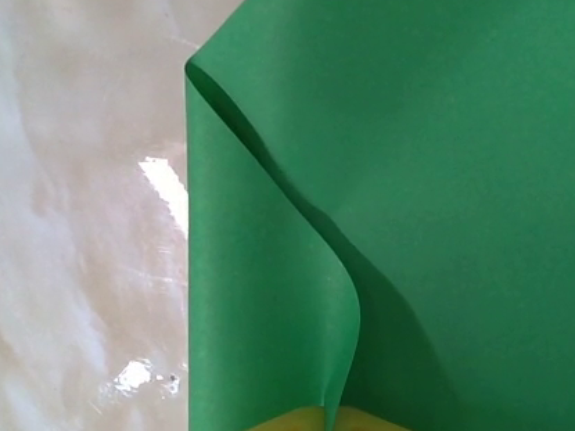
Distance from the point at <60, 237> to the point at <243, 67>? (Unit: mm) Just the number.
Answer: 51
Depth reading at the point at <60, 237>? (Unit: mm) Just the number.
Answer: 112
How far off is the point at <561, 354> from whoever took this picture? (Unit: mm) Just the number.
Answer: 83
